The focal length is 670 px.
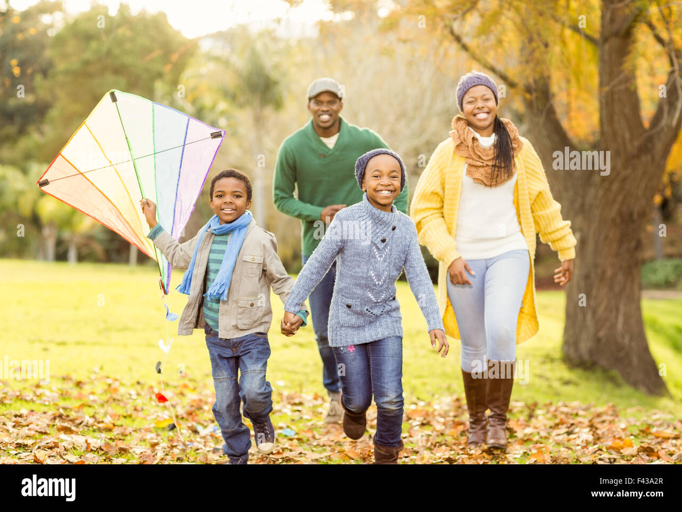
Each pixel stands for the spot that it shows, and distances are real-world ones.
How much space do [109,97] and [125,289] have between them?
1216cm

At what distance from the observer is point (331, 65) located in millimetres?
20751

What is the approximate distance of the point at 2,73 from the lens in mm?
19566

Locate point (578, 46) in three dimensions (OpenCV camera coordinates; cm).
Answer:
(315, -277, 893)

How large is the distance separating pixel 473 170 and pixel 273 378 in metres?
4.39

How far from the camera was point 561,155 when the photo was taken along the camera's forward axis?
28.3ft

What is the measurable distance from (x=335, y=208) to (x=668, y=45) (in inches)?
203

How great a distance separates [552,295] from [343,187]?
16556mm

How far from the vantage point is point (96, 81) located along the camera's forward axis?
3116 centimetres

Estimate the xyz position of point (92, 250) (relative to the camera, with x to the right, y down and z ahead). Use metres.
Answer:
(-10.50, -0.24, 28.58)

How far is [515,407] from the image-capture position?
705 cm

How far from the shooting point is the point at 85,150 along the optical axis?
4179 millimetres

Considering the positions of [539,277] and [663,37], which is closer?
[663,37]

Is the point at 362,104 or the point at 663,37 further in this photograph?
the point at 362,104

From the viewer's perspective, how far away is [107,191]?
421cm

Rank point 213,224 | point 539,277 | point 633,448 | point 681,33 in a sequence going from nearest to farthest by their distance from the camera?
point 213,224 < point 633,448 < point 681,33 < point 539,277

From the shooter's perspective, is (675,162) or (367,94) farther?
(367,94)

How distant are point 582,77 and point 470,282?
6112mm

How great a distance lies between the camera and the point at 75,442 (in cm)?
443

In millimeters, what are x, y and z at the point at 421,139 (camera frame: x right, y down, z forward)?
(2477, -3591, 20823)

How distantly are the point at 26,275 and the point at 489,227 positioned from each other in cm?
1715

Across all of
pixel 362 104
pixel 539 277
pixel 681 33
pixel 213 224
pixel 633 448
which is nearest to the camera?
pixel 213 224

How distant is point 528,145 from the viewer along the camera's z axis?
4.45 m
